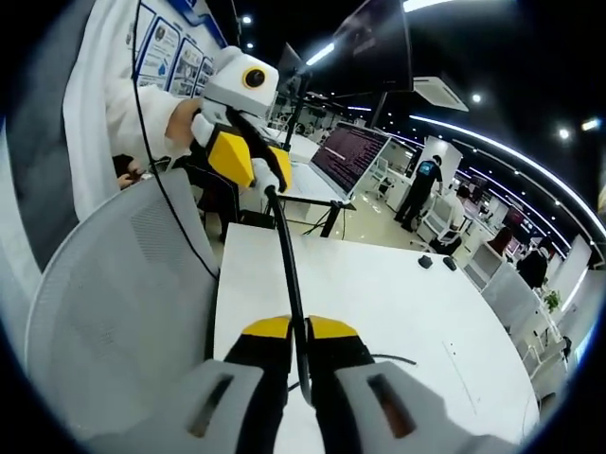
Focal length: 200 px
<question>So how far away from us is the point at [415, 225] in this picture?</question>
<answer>roughly 325 cm</answer>
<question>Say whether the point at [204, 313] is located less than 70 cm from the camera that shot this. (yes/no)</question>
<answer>yes</answer>
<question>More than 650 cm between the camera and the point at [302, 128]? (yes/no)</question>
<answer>no</answer>
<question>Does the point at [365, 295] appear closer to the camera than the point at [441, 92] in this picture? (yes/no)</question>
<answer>yes</answer>
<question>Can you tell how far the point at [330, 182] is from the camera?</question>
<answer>roughly 67 cm</answer>
